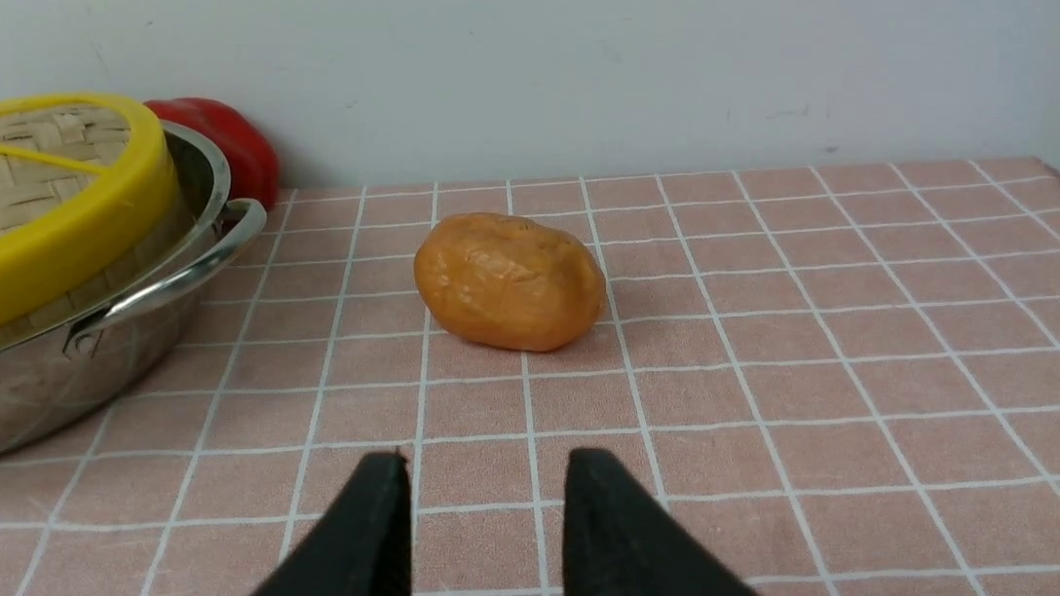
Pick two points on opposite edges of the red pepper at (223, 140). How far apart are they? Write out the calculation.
Actual span ~ 8.1 cm
Edge pixels: (183, 97), (276, 197)
Apparent span = sqrt((276 - 183)**2 + (197 - 97)**2) = 137 px
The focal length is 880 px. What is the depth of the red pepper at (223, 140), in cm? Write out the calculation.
Distance = focal length * actual span / apparent span = 880 * 8.1 / 137 = 52.0 cm
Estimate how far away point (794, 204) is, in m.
0.517
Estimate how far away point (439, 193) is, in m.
0.571
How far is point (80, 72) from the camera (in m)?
0.557
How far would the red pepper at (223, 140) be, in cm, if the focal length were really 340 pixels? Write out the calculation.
Distance = focal length * actual span / apparent span = 340 * 8.1 / 137 = 20.1 cm
